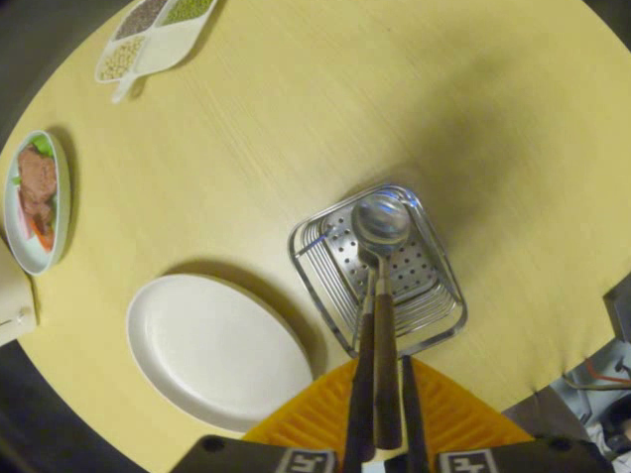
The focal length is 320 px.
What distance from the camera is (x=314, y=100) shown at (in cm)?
26.4

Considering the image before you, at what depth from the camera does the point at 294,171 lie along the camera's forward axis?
273mm

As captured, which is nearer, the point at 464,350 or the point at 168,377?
the point at 464,350

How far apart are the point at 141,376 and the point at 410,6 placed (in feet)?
1.853

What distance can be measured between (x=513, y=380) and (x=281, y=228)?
0.282 meters

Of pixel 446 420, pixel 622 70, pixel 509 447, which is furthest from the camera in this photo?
pixel 622 70

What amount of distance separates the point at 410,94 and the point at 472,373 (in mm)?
301

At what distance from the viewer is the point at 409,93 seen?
0.807ft

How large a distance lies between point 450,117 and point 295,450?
27.6 cm

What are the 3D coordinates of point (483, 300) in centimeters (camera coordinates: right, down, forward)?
(14.3, 6.5, 24.8)

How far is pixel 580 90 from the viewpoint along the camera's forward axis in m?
0.207

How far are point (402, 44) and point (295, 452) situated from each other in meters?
0.329

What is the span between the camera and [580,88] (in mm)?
206

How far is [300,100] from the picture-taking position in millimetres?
266

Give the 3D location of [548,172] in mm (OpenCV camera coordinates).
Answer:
(198, -68, 226)

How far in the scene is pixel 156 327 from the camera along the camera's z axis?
30.6cm

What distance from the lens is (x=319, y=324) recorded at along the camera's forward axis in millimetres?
280

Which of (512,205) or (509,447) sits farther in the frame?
(512,205)

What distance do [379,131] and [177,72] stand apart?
9.20 inches

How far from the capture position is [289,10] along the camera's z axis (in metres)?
0.260

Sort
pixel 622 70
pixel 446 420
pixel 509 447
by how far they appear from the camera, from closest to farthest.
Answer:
pixel 509 447, pixel 446 420, pixel 622 70

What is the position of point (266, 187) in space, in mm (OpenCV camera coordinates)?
(-44, -48, 279)

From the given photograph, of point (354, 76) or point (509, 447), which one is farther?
point (354, 76)
